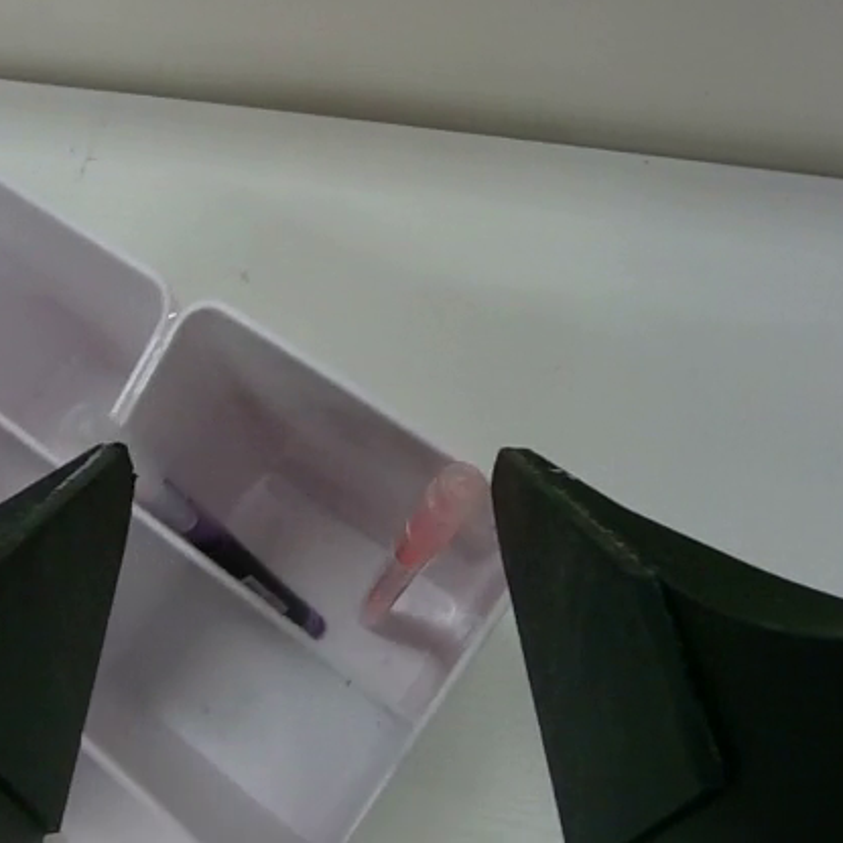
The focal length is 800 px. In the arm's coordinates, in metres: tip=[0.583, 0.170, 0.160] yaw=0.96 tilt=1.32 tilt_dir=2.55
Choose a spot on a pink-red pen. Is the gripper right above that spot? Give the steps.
Pink-red pen: at (421, 539)
Going straight down, the gripper lands at: (342, 603)
Offset right in the picture ≈ 0.025 m
Offset up in the picture ≈ 0.001 m
Picture right, in the arm's axes = (cos(yaw), sin(yaw)) = (cos(0.96), sin(0.96)) = (0.574, 0.819)
Picture up, in the arm's axes = (-sin(yaw), cos(yaw)) = (-0.819, 0.574)
Move = offset right × picture right + offset up × picture up = 0.025 × (0.574, 0.819) + 0.001 × (-0.819, 0.574) = (0.014, 0.021) m
Goal = tip + move = (0.583, 0.170) + (0.014, 0.021) = (0.597, 0.191) m
Length of the move = √(0.014² + 0.021²) = 0.025 m
Lined up (within 0.02 m)? 0.025 ≥ 0.02, so no
